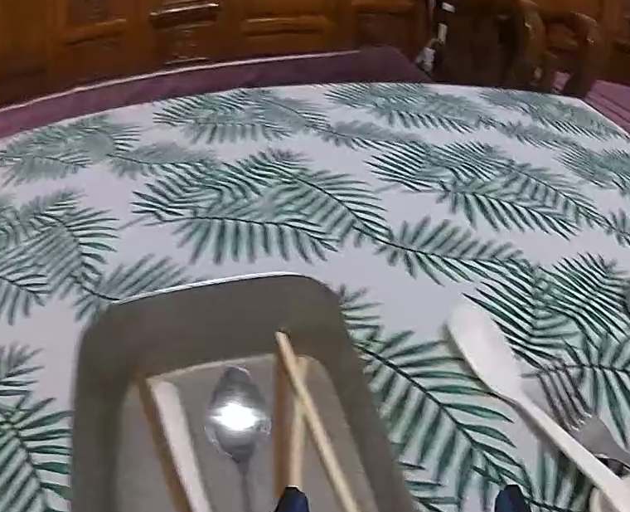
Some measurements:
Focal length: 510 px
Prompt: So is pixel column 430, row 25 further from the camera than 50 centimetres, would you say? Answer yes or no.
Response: Yes.

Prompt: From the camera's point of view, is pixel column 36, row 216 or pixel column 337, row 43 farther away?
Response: I'd go with pixel column 337, row 43.

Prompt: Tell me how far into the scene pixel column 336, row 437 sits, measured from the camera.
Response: It's roughly 23.0 centimetres from the lens.

